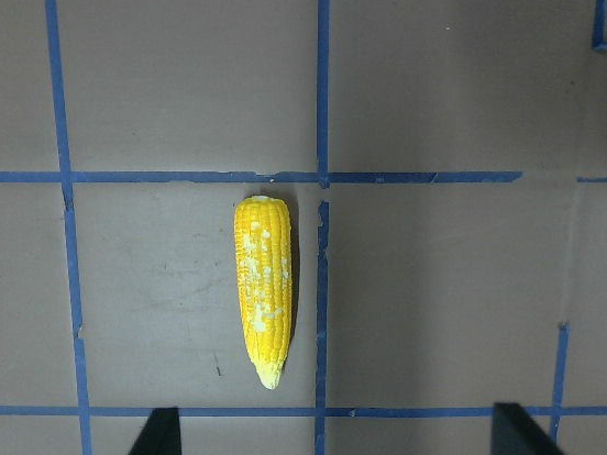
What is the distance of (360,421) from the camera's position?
1.709ft

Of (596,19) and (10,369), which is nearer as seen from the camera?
(596,19)

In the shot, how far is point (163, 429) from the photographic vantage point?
0.428 feet

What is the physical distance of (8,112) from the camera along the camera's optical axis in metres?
0.457

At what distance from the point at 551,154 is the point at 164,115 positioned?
35.7cm

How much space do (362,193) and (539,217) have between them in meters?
0.170

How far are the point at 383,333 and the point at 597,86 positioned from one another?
0.988 feet

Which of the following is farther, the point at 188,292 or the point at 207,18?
the point at 188,292

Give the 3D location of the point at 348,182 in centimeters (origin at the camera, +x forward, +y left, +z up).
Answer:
(47.6, -4.2, 4.2)

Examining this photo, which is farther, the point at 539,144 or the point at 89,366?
the point at 89,366

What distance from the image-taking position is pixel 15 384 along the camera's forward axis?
1.659 feet

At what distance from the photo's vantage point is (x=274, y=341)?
46.5cm

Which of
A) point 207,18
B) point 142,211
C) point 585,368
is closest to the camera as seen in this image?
point 207,18

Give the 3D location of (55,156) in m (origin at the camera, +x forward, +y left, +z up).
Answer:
(0.465, 0.229, 0.065)

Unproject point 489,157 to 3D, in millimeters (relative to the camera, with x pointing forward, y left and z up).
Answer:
(474, -172, 65)

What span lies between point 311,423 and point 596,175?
0.367 metres

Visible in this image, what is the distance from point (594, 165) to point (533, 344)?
7.16 inches

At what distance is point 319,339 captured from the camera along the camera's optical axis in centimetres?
50.4

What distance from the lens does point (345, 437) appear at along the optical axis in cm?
52.4

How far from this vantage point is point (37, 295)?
489 mm

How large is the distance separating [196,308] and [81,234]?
5.08 inches

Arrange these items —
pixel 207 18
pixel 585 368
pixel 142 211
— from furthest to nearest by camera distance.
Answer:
pixel 585 368, pixel 142 211, pixel 207 18

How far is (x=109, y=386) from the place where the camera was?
50.8cm
